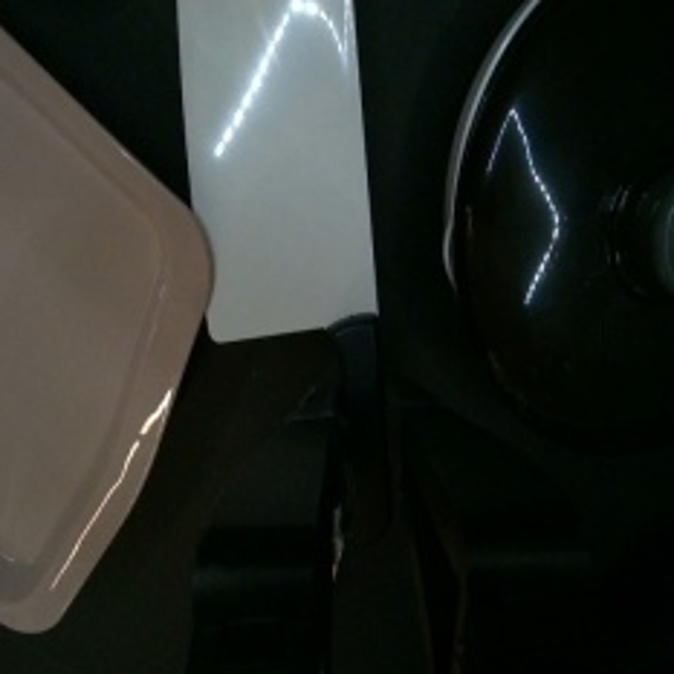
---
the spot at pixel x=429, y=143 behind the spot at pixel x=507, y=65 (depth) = 3cm
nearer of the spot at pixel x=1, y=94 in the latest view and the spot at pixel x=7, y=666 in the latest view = The spot at pixel x=1, y=94 in the latest view
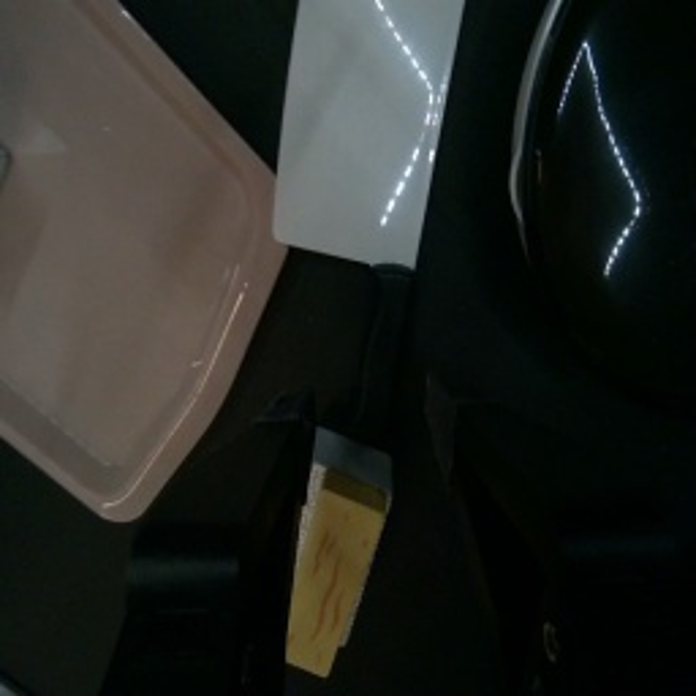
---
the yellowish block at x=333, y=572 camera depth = 18cm
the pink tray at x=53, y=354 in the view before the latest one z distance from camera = 19cm
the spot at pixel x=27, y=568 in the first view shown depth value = 20cm
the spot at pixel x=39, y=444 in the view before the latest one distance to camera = 20cm
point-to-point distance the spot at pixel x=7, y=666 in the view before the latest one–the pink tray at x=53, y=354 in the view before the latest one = 13cm
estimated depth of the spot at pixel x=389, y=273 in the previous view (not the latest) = 18cm
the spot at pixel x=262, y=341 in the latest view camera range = 19cm
